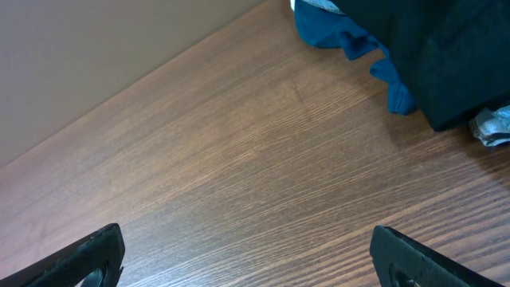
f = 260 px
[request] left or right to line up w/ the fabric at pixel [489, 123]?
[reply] Right.
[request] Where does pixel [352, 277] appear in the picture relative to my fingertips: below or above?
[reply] Below.
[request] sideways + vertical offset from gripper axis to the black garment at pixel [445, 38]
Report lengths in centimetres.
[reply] 14.2 cm to the right, then 6.3 cm up.
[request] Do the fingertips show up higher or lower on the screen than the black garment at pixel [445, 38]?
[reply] Lower.
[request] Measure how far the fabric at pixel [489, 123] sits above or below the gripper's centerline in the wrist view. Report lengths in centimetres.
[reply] 0.9 cm up.
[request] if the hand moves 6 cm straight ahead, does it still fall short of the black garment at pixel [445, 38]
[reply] Yep.
